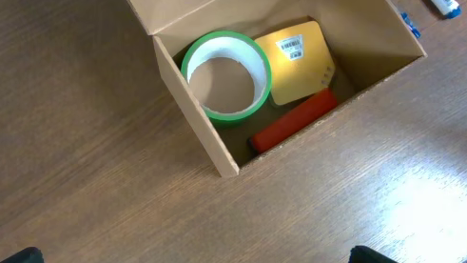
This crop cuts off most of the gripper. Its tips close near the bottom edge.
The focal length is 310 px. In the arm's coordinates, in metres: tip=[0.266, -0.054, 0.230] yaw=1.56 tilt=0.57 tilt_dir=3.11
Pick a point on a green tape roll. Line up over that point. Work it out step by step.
Green tape roll: pixel (228, 44)
Where the gripper would land: (195, 208)
Error right in the picture ≈ 0.032 m
Error up in the picture ≈ 0.169 m
Picture right, in the arm's axes = (cos(yaw), sin(yaw)) = (cos(1.56), sin(1.56)) = (0.011, 1.000)
Picture up, in the arm's axes = (-sin(yaw), cos(yaw)) = (-1.000, 0.011)
Move = error right × picture right + error up × picture up = 0.032 × (0.011, 1.000) + 0.169 × (-1.000, 0.011) = (-0.169, 0.034) m
Goal = tip + move = (0.266, -0.054) + (-0.169, 0.034) = (0.097, -0.020) m
Distance to move = √((-0.169)² + 0.034²) = 0.172 m
Lined up already (within 0.02 m)? 0.172 ≥ 0.02, so no
